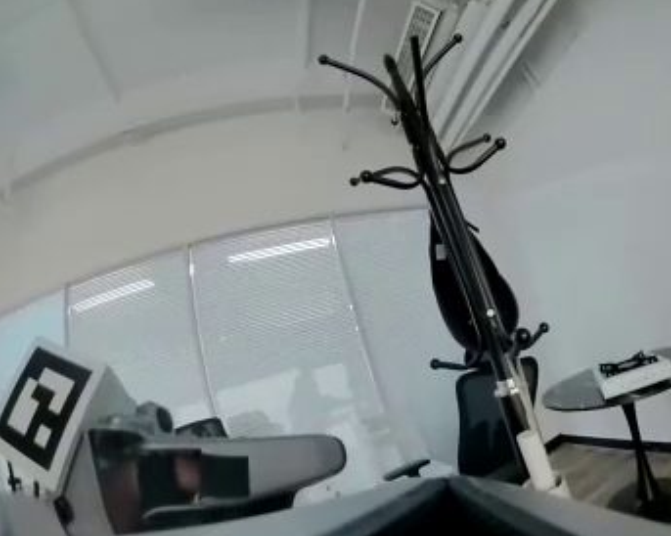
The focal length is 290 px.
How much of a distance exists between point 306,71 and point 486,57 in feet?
4.586

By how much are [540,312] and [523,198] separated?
903 millimetres

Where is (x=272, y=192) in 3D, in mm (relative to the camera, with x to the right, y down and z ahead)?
(-498, -589, 2462)

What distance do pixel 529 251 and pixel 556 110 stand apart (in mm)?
1042

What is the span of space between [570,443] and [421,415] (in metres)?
1.350

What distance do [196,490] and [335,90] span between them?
116.93 inches

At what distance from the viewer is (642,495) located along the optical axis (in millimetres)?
594

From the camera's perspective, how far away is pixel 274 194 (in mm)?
2458

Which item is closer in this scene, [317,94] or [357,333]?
[357,333]

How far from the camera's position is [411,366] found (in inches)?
77.35

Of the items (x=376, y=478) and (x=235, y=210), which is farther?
(x=235, y=210)

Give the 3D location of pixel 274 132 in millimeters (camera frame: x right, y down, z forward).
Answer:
(-566, -1182, 2690)

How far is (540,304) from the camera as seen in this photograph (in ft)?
6.022

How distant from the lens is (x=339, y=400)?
188.6cm

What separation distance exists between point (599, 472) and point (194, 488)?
220.2cm

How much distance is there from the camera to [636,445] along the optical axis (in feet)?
2.288

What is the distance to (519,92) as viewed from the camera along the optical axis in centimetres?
187.3

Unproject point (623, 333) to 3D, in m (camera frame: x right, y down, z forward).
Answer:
(1.644, 0.319, 1.150)

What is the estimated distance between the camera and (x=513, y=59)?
1598mm

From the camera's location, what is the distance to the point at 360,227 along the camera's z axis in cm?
237.1

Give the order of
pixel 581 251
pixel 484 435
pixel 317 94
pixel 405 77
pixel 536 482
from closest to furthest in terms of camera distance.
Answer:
pixel 536 482
pixel 484 435
pixel 581 251
pixel 405 77
pixel 317 94

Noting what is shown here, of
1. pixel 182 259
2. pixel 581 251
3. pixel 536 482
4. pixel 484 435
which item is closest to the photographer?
pixel 536 482

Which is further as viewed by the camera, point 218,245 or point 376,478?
point 218,245
